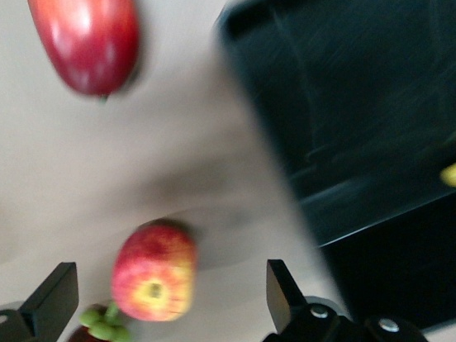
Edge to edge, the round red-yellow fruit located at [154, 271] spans 6 centimeters.
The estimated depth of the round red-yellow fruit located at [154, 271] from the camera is 24 centimeters.
